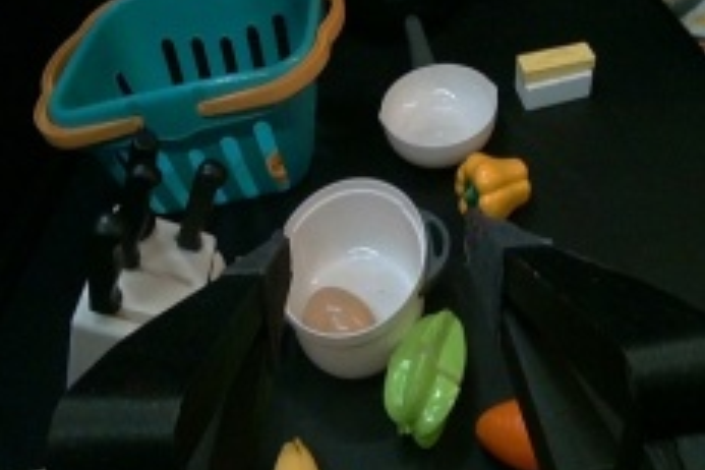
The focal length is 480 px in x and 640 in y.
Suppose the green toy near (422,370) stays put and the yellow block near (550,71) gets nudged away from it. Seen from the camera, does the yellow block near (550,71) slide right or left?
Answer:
right
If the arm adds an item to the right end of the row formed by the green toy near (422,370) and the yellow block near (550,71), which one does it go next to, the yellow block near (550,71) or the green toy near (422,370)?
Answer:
the yellow block
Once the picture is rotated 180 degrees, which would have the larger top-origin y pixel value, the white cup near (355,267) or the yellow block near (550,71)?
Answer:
the yellow block
